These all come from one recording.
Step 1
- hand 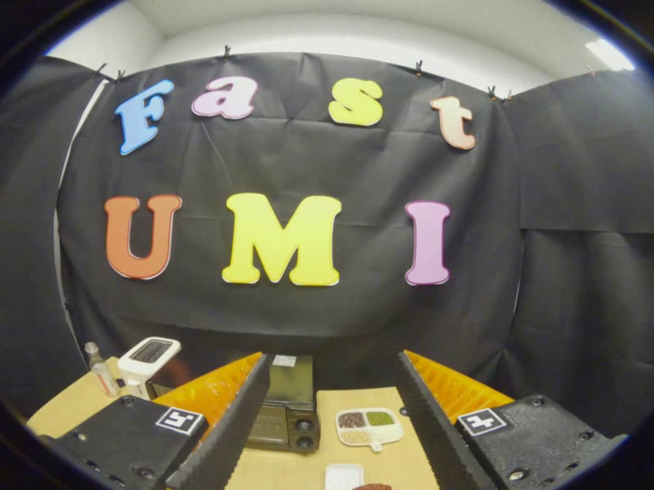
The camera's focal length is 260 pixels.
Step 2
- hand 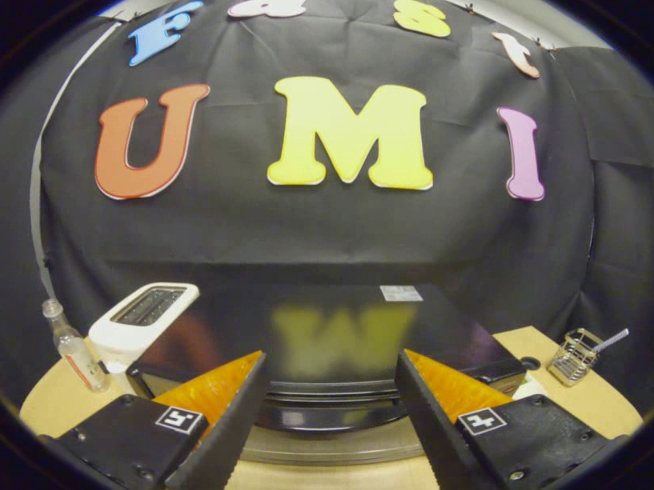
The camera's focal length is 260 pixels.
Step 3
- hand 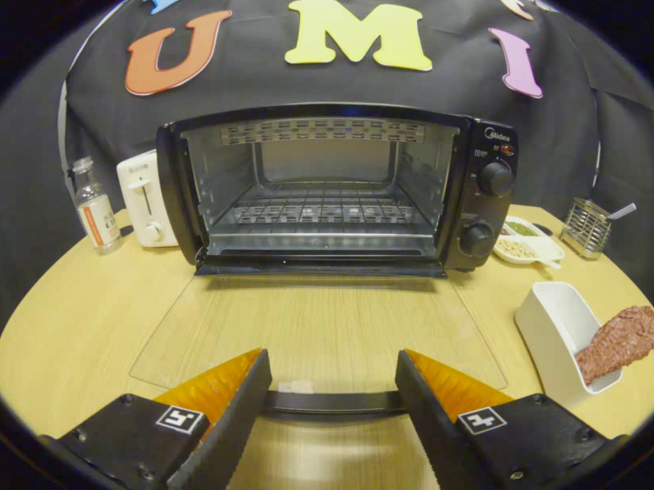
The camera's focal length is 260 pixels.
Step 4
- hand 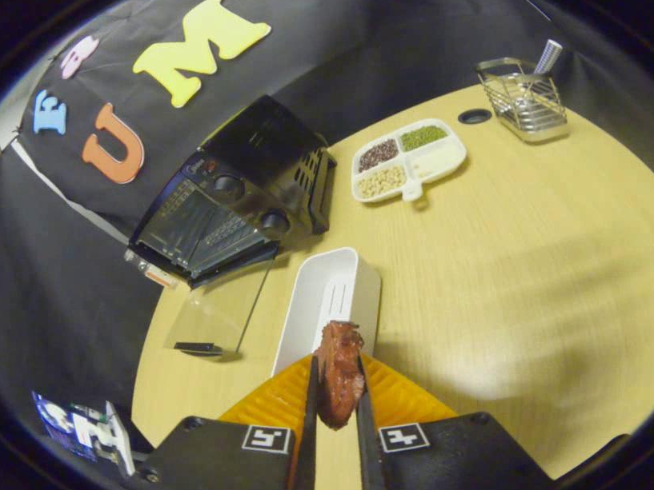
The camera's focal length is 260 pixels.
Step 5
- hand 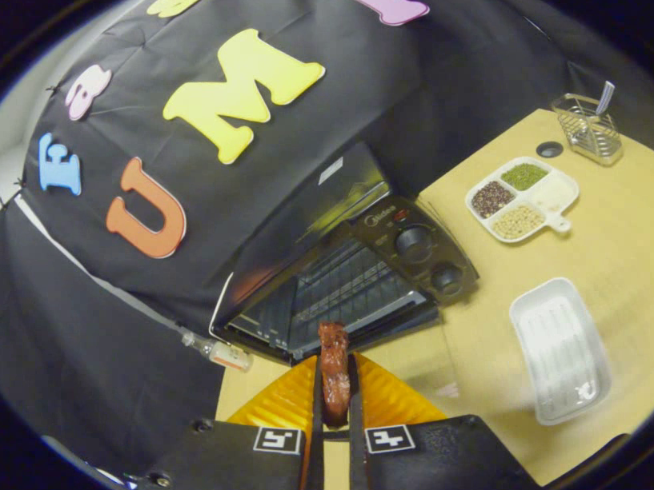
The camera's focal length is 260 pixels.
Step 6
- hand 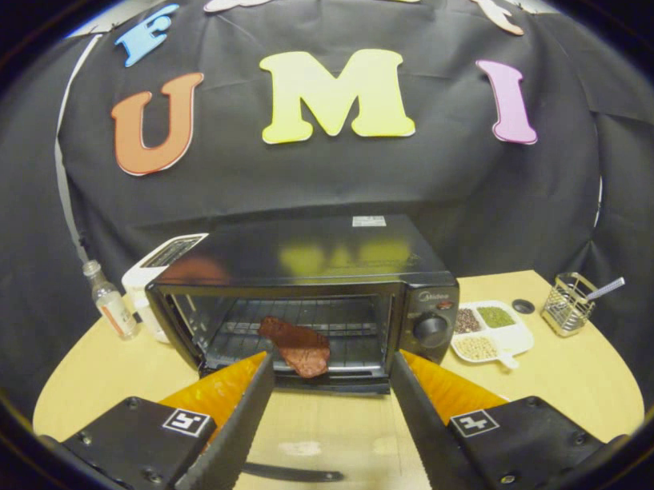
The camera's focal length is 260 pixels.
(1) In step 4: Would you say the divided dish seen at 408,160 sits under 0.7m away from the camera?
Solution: yes
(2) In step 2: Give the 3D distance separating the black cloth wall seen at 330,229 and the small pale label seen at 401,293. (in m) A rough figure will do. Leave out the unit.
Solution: 0.24
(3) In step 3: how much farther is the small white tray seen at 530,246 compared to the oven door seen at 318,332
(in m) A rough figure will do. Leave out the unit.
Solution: 0.10
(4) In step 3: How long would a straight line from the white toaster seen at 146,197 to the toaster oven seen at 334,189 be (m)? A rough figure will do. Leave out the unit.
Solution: 0.29
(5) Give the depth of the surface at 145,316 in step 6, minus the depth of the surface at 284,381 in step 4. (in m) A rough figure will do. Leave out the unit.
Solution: 0.25
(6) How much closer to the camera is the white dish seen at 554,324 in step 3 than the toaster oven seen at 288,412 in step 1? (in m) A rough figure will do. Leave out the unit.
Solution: 0.21
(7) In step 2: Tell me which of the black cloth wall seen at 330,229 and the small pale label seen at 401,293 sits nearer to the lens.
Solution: small pale label
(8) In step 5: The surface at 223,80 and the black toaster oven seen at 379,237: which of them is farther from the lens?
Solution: surface at 223,80
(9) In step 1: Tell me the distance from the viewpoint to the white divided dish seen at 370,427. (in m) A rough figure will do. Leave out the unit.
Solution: 0.47
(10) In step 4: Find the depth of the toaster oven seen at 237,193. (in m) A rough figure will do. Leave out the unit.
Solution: 0.26
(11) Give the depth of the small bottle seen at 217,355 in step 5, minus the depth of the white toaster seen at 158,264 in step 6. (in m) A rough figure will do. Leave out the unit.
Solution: 0.14
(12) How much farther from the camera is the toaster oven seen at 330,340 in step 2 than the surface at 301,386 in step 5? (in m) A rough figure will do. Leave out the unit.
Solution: 0.11
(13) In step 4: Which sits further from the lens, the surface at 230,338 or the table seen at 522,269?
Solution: surface at 230,338
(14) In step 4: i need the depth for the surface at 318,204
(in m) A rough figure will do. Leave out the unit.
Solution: 0.36
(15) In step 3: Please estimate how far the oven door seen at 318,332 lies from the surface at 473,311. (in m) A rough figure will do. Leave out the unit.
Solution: 0.16
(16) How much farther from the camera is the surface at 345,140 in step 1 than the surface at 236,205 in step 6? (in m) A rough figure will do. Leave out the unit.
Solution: 0.22
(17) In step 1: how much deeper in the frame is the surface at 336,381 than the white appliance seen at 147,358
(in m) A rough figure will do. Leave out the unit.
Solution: 0.25
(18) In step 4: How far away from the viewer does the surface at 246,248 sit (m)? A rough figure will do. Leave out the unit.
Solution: 0.38
